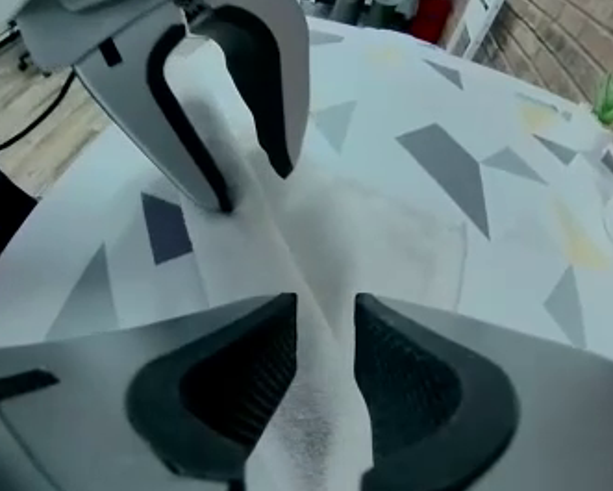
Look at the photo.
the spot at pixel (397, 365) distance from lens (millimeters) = 90
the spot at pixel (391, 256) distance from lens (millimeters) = 183
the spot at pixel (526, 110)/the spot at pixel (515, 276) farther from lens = spot at pixel (526, 110)
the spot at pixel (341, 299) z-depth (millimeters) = 169
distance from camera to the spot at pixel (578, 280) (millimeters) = 179
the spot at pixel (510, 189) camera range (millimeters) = 215
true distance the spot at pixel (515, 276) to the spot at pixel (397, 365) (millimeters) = 152
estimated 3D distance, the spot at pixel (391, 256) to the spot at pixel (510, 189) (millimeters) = 142
